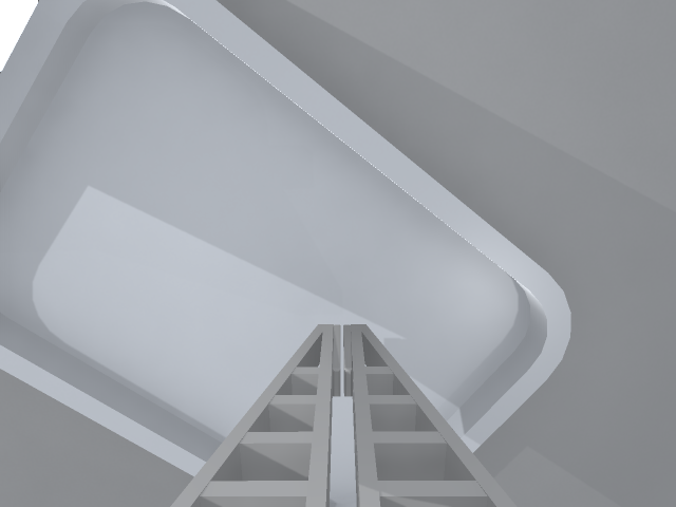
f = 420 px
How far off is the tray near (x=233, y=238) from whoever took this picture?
122 millimeters.
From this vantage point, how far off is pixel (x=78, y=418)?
140 millimeters.
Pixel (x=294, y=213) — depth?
121 millimeters.
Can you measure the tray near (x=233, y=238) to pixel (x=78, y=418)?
83 millimeters.
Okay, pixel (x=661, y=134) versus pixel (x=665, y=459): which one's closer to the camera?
Pixel (x=661, y=134).
